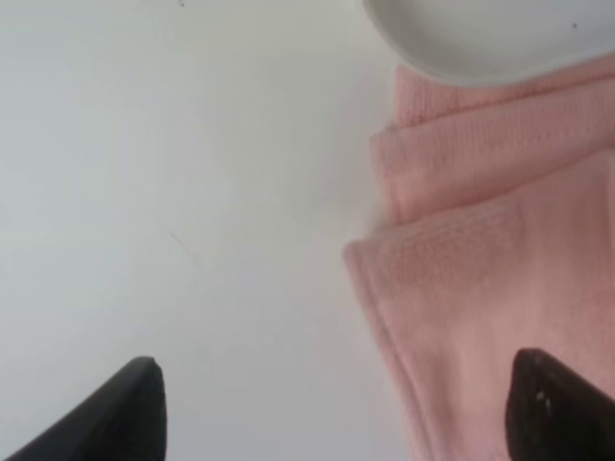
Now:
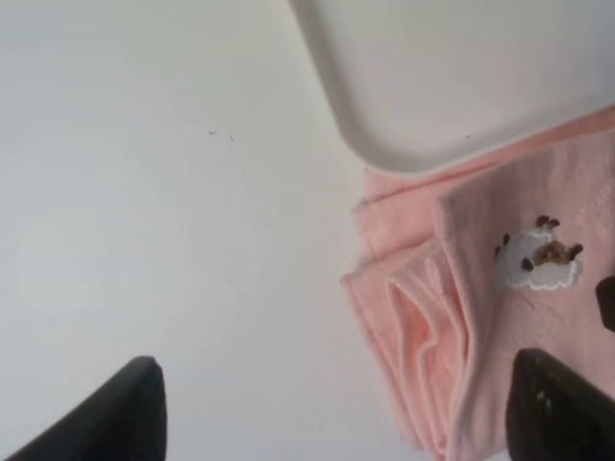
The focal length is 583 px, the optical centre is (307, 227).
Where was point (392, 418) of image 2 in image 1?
[407, 455]
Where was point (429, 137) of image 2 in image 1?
[510, 20]
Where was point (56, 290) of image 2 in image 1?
out of view
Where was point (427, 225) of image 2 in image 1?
[489, 172]
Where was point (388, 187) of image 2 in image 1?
[433, 104]
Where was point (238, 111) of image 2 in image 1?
out of view
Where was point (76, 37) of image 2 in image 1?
out of view
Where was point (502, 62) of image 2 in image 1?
out of view
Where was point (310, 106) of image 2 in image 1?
out of view
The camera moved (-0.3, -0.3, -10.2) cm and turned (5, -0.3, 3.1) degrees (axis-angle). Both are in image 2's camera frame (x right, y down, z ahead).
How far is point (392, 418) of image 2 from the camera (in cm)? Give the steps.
Same point in image 1: (407, 455)
Lens distortion: small
Corrected for the turn = (407, 455) rotated by (-5, 0.3, -3.1) degrees = (428, 510)
Parallax in y = 510 - 418 = 92 px
Pixels from centre = 510 - 227 = 283 px
Depth = (focal length · move down - pixels from centre · move ahead) / parallax = (583 · (-0.3) - 283 · (-10.2)) / 92 = (-174.9 - (-2886.6)) / 92 = 2711.7 / 92 = 29.5 cm
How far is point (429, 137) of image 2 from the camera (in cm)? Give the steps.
Same point in image 1: (510, 20)
Lens distortion: small
Corrected for the turn = (510, 20) rotated by (-5, 0.3, -3.1) degrees = (498, 65)
Parallax in y = 65 - 137 = -72 px
Pixels from centre = 65 - 227 = -162 px
Depth = (focal length · move down - pixels from centre · move ahead) / parallax = (583 · (-0.3) - (-162) · (-10.2)) / (-72) = (-174.9 - 1652.4) / (-72) = -1827.3 / (-72) = 25.4 cm
